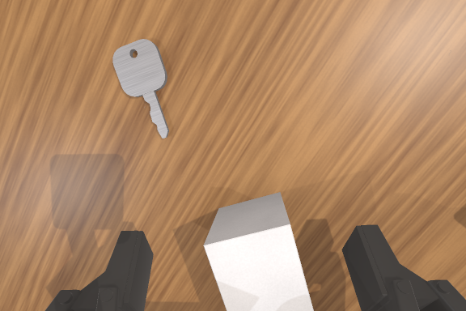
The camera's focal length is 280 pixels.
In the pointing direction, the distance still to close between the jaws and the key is 7 centimetres.
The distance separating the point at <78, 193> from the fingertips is 11 centimetres.
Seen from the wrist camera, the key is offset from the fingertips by 5 centimetres left.
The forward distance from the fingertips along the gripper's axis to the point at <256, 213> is 1 centimetre.
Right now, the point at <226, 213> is 2 centimetres from the gripper tips.
